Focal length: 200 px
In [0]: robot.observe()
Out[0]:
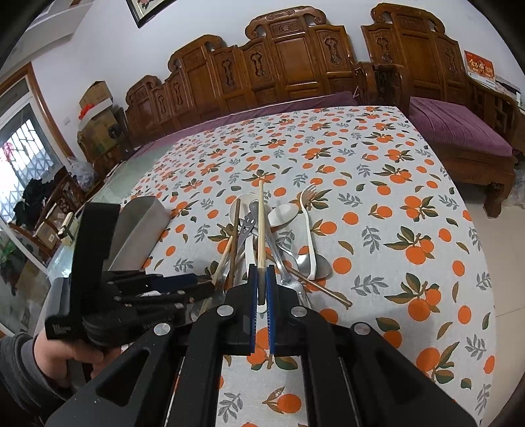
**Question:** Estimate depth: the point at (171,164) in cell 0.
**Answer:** Maybe 0.600 m.

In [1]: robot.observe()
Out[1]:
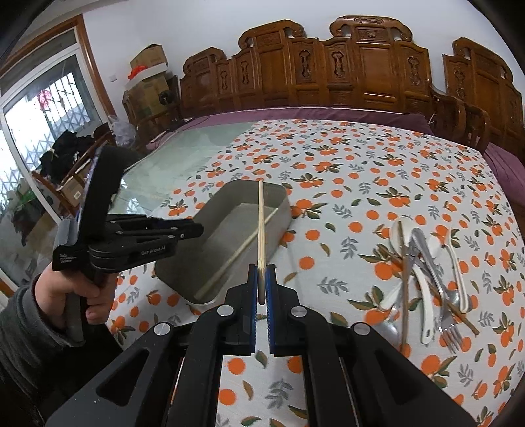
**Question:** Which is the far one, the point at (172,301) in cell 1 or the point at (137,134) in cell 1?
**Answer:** Farther: the point at (137,134) in cell 1

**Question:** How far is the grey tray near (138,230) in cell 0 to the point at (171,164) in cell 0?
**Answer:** Close to 0.370 m.

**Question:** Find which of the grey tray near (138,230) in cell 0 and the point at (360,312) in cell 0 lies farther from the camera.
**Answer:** The grey tray near (138,230) in cell 0 is more distant.

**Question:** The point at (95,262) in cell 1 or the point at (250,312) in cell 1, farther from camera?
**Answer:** Looks like the point at (95,262) in cell 1.

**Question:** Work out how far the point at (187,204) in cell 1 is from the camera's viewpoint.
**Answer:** It's roughly 0.429 m from the lens.

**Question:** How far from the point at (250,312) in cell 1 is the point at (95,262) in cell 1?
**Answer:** About 0.131 m.

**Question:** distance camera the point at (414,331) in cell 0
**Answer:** About 0.130 m.

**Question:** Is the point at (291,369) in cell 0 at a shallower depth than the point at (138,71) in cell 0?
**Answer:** Yes

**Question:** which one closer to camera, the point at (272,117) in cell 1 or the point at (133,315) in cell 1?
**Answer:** The point at (133,315) in cell 1.

